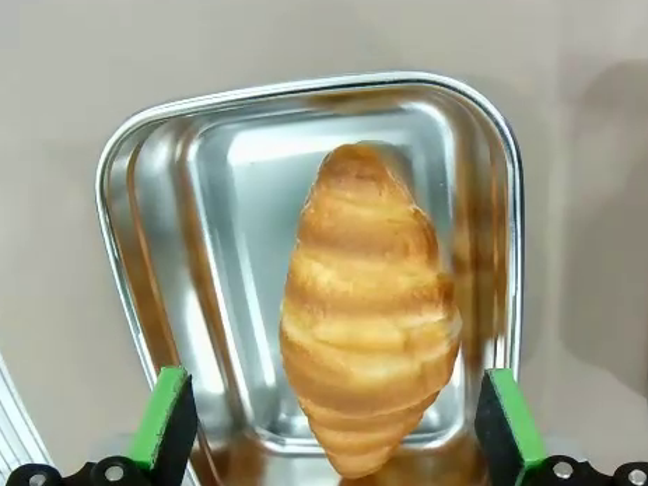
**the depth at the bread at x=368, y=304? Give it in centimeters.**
Estimated at 16.5 centimetres.

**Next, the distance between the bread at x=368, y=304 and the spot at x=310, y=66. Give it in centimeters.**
They're about 9.0 centimetres apart.

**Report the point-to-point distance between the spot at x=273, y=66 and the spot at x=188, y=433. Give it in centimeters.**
About 13.3 centimetres, straight-line.

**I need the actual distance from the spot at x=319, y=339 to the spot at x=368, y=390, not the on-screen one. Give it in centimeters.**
About 2.5 centimetres, straight-line.

